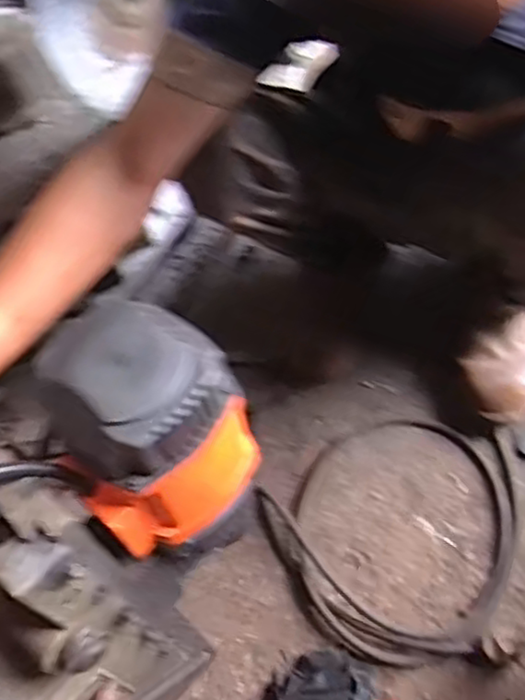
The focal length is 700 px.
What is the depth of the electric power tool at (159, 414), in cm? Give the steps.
Edge pixels: (96, 305), (205, 550)
Actual size across the view ≈ 20.0 cm
Apparent size = √((205 − 96)² + (550 − 305)²) = 268 px
Distance = focal length × actual size / apparent size = 700 × 20.0 / 268 = 52.2 cm
